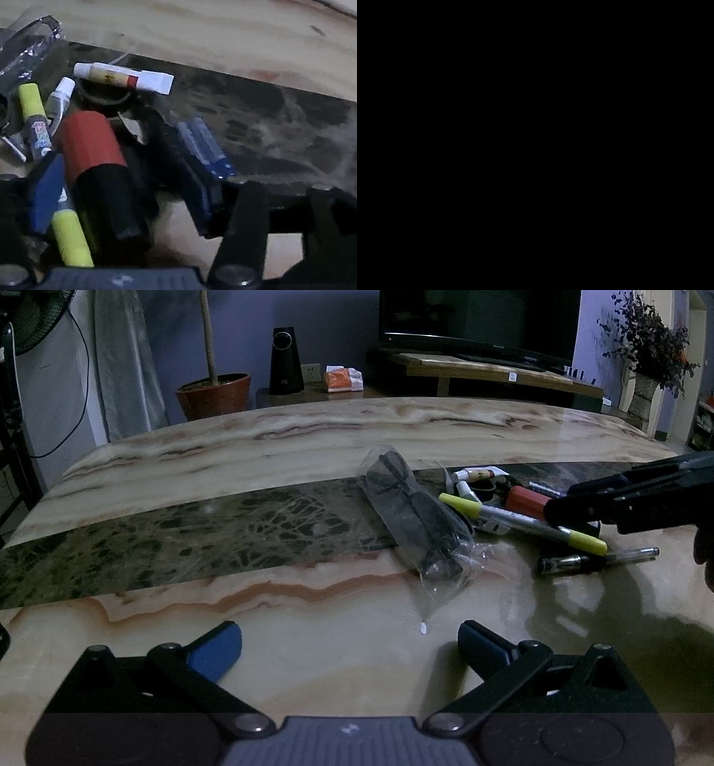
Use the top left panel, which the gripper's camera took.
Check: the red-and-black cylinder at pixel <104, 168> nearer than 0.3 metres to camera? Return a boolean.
True
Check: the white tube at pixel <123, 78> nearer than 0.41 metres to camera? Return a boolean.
True
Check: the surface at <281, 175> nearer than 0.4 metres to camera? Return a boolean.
True
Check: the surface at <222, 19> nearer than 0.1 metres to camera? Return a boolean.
False
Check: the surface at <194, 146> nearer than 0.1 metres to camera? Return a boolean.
False
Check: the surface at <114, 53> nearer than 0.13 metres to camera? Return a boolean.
False
